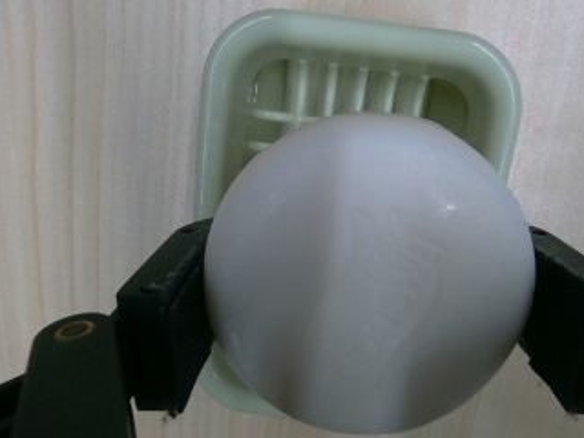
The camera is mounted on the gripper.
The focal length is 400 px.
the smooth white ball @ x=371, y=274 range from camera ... 6.8 cm
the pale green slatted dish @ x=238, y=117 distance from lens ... 11.7 cm
